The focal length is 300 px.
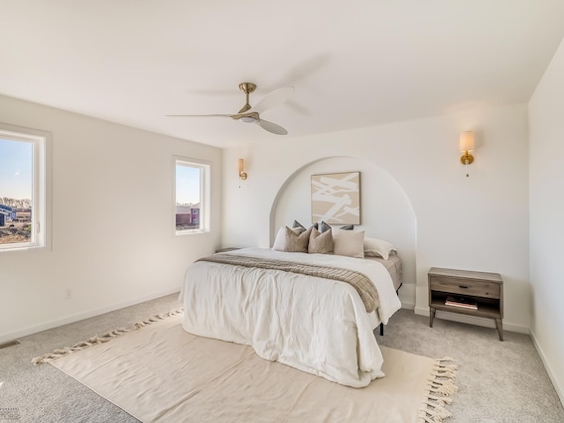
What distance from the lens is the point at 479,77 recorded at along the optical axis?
2615mm

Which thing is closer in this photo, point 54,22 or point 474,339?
point 54,22

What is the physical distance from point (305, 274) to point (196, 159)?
323cm

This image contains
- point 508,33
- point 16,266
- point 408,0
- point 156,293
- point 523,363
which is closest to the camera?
point 408,0

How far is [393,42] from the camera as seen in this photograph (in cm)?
206

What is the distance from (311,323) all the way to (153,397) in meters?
1.25

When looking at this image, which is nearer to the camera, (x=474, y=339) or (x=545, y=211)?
(x=545, y=211)

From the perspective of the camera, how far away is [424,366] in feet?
8.14

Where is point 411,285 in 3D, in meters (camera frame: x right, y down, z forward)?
(1.69, 0.96, 3.92)

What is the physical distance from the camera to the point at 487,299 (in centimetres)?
330

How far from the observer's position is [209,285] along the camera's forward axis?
302cm

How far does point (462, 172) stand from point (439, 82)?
50.2 inches

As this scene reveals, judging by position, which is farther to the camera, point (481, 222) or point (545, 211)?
point (481, 222)

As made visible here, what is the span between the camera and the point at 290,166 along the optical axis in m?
4.77

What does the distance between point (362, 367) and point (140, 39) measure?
9.21ft

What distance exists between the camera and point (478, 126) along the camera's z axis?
11.2 ft

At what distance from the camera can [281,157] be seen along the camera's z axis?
15.9 ft

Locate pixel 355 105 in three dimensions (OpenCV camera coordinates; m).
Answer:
(0.80, -1.15, 3.26)

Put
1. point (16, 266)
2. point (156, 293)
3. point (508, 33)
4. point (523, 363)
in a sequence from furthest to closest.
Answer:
point (156, 293), point (16, 266), point (523, 363), point (508, 33)

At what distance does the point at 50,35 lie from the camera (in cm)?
195

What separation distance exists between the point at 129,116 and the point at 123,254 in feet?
5.89

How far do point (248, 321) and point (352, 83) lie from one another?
7.77 ft

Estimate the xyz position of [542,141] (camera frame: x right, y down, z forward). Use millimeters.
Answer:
(2260, -607, 2624)
